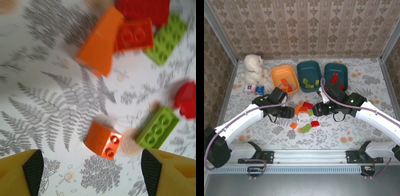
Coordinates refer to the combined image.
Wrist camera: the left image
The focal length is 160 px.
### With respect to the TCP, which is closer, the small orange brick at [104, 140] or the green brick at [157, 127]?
The small orange brick

